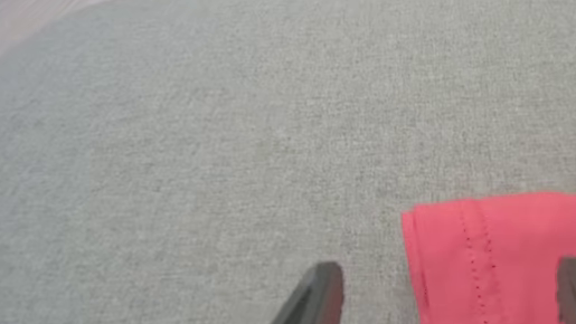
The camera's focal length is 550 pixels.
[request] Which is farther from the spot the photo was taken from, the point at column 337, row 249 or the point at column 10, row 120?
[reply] The point at column 10, row 120.
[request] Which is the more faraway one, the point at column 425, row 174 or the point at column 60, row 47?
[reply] The point at column 60, row 47.
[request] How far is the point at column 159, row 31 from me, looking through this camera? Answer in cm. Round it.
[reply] 33 cm.
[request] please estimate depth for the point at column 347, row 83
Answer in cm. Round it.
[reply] 24 cm.
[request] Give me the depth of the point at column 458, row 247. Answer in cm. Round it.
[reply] 14 cm.
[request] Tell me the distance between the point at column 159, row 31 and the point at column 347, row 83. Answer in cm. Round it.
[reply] 13 cm.
